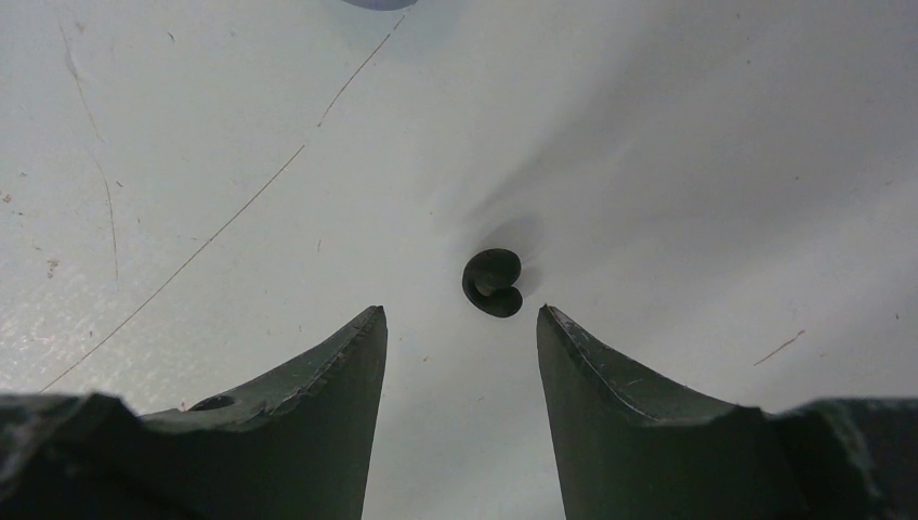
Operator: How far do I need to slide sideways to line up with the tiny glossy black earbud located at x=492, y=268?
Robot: right: 11 mm
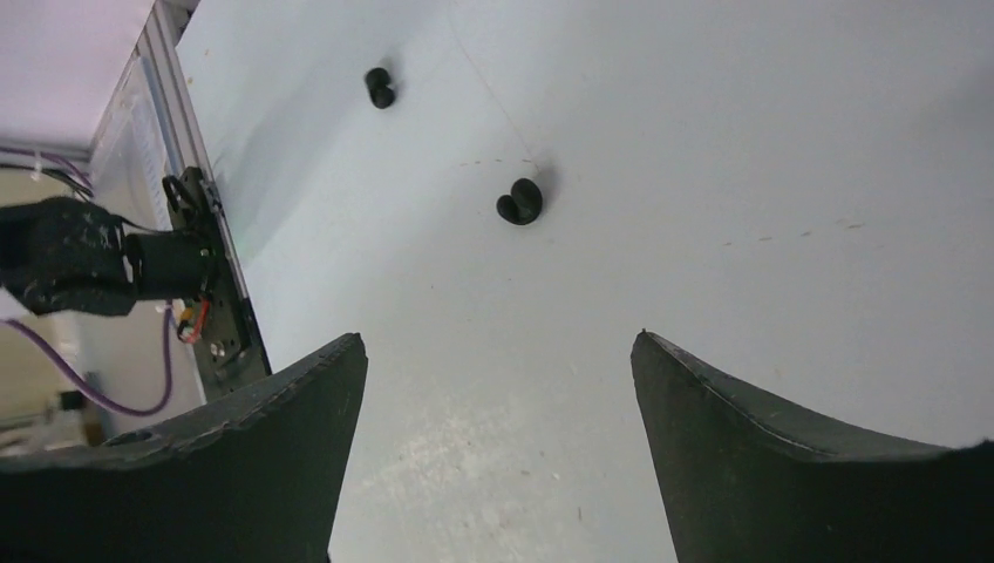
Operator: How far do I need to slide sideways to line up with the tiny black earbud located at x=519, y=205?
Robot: right: 10 mm
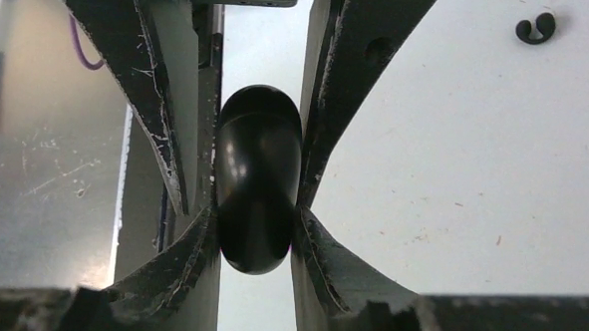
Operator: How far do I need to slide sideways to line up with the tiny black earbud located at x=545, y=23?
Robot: right: 223 mm
